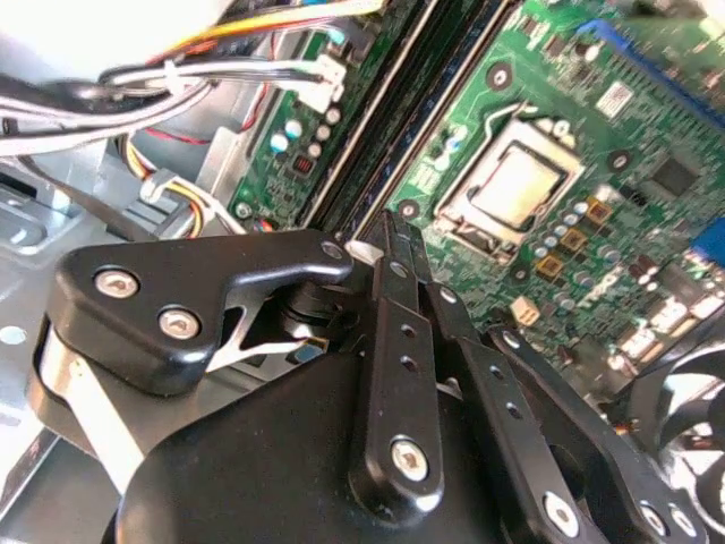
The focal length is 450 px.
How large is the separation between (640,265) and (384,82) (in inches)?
6.91

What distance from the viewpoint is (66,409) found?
8.0 centimetres

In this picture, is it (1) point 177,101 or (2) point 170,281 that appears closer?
(2) point 170,281

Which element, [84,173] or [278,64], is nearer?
[278,64]

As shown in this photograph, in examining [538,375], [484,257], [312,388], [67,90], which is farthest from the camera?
[484,257]

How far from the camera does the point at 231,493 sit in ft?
0.18

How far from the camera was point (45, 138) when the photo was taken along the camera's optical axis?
14.4 centimetres

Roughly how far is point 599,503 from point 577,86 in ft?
0.59

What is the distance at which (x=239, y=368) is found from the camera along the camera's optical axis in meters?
0.30

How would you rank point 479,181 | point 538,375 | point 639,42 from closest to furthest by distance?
point 538,375 → point 639,42 → point 479,181

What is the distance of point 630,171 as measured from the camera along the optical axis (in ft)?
0.73

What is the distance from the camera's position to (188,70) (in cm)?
14.8

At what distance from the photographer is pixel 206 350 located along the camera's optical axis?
0.07 meters

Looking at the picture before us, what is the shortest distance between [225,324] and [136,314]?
29 millimetres

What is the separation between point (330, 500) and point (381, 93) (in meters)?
0.15

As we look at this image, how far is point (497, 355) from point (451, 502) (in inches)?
1.63

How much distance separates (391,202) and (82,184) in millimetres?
139

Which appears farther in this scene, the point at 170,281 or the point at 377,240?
the point at 377,240

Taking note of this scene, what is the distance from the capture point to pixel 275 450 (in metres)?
0.06

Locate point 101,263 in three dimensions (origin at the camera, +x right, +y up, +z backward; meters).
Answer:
(-0.044, 0.001, -0.076)

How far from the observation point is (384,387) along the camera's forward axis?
76 millimetres

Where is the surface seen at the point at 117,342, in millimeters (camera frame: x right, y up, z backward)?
(-37, -11, -68)

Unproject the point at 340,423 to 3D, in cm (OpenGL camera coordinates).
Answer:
(-0.3, -2.6, -7.4)
